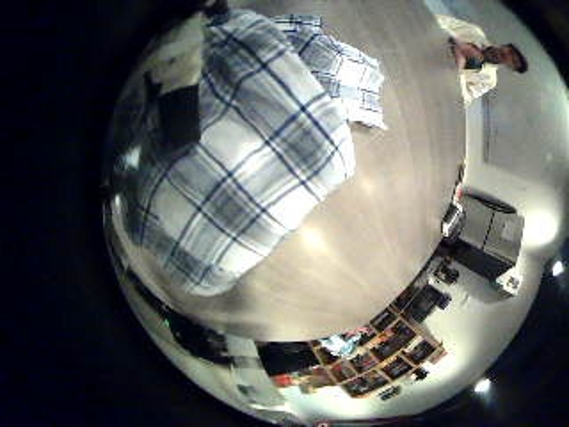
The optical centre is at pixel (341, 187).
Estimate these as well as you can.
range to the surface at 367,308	0.39 metres.
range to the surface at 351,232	0.21 metres.
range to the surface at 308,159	0.08 metres.
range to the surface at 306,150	0.08 metres.
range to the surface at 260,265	0.14 metres.
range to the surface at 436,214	0.44 metres.
